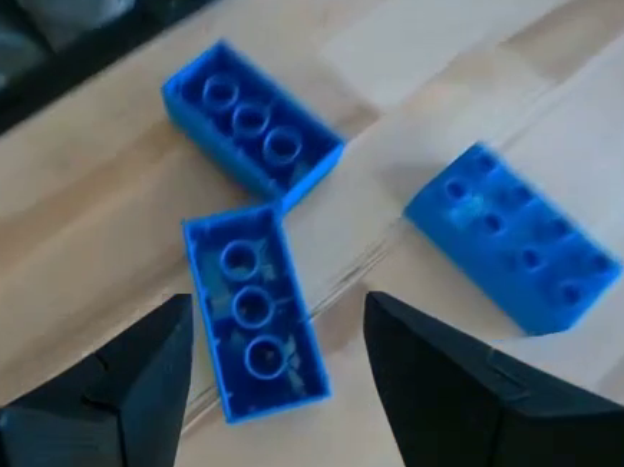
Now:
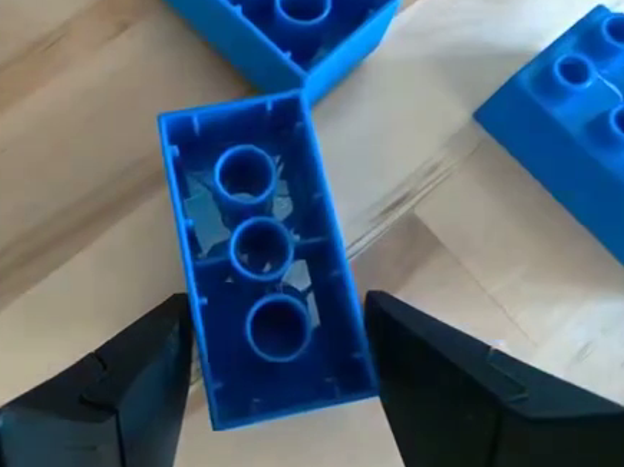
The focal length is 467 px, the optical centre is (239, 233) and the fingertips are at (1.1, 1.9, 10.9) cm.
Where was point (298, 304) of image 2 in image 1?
[278, 342]
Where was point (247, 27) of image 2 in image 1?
[245, 164]
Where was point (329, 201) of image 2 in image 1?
[294, 274]
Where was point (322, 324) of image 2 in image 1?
[294, 353]
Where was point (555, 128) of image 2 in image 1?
[449, 225]
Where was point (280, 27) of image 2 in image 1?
[267, 162]
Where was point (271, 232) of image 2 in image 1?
[259, 296]
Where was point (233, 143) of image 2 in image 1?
[231, 239]
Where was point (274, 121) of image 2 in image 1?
[259, 224]
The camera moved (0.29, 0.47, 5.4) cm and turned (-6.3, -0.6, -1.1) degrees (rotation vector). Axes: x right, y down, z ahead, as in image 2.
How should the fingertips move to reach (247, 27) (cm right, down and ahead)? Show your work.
In image 1: (245, 164)
Lens distortion: small
With the camera's turn undone = (245, 164) rotated by (6.3, 0.6, 1.1) degrees = (252, 111)
Parallax in y = 111 - 27 = 84 px
Pixels from centre = 111 - 233 = -122 px
Depth = (focal length · move down - pixels from centre · move ahead) / parallax = (467 · 0.47 - (-122) · 5.4) / 84 = (219.49 - (-658.8)) / 84 = 878.29 / 84 = 10.5 cm
Right of the camera = (x - centre x) · depth / focal length = (247 - 239) · 10.5 / 467 = 0.2 cm
Down from the camera = (y - centre y) · depth / focal length = (27 - 233) · 10.5 / 467 = -4.6 cm
From the fingertips = (right, down, depth) - fingertips = (0.2, -4.6, 10.5) - (1.1, 1.9, 10.9) = (-0.9, -6.5, -0.4) cm
Between the fingers? no
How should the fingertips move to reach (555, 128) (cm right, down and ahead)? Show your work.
In image 1: (449, 225)
Lens distortion: small
With the camera's turn undone = (449, 225) rotated by (6.3, 0.6, 1.1) degrees = (457, 177)
Parallax in x = 457 - 555 = -98 px
Pixels from centre = 457 - 239 = 218 px
Depth = (focal length · move right - pixels from centre · move ahead) / parallax = (467 · 0.29 - 218 · 5.4) / (-98) = (135.43 - 1177.2) / (-98) = -1041.77 / (-98) = 10.6 cm
Right of the camera = (x - centre x) · depth / focal length = (555 - 239) · 10.6 / 467 = 7.2 cm
Down from the camera = (y - centre y) · depth / focal length = (128 - 233) · 10.6 / 467 = -2.4 cm
From the fingertips = (right, down, depth) - fingertips = (7.2, -2.4, 10.6) - (1.1, 1.9, 10.9) = (6.1, -4.3, -0.3) cm
Between the fingers? no
